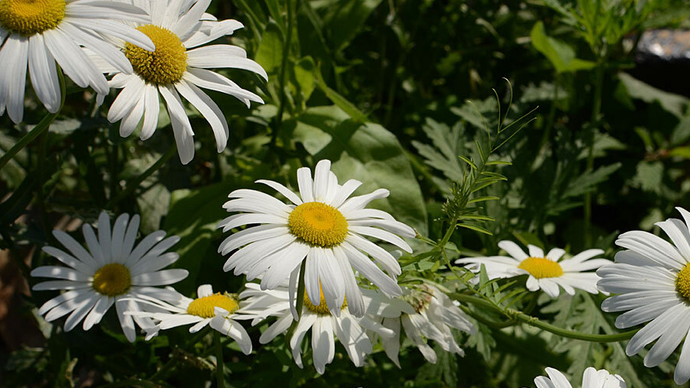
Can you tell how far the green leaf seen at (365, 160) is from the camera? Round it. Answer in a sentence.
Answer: The depth of the green leaf seen at (365, 160) is 40 centimeters.
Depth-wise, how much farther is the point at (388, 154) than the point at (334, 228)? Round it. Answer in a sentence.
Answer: From the viewpoint, the point at (388, 154) is farther than the point at (334, 228) by approximately 10 centimeters.
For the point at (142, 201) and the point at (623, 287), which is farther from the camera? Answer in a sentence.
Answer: From the camera's viewpoint, the farther of the point at (142, 201) and the point at (623, 287) is the point at (142, 201).
